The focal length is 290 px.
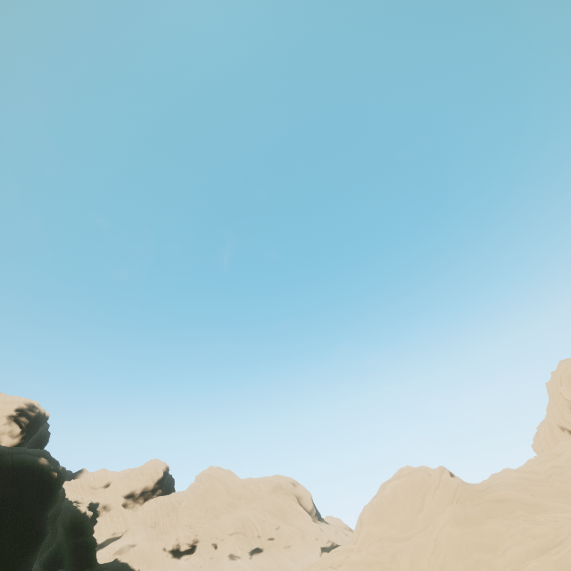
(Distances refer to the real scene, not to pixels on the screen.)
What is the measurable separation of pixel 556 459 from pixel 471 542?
12.9 meters

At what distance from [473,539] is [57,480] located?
135ft

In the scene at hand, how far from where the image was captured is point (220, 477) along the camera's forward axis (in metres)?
79.9

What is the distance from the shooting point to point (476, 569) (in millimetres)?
12266

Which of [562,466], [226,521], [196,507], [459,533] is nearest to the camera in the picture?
[459,533]

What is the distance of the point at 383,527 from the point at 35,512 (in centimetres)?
3269

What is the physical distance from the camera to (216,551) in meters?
62.0

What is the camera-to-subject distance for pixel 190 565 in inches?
2405

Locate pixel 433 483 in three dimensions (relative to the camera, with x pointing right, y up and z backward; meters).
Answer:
(10.04, -13.44, -19.42)

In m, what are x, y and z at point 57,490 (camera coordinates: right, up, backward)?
(-25.87, -23.24, -32.41)

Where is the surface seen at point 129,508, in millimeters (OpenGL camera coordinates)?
(-42466, -60962, -77875)

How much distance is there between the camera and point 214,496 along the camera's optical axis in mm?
75312

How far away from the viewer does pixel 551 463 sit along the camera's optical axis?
19469mm

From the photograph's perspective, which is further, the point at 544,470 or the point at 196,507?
the point at 196,507

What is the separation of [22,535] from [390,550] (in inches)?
1271

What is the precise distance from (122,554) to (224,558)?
22.9m

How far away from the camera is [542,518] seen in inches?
484

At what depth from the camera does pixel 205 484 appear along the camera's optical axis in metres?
79.6

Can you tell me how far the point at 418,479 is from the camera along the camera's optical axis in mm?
20719

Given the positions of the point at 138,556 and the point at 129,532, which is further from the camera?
the point at 129,532

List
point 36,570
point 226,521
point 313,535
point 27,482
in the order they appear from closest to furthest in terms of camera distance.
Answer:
1. point 27,482
2. point 36,570
3. point 313,535
4. point 226,521

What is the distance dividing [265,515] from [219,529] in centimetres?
1043

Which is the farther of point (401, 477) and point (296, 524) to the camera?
point (296, 524)
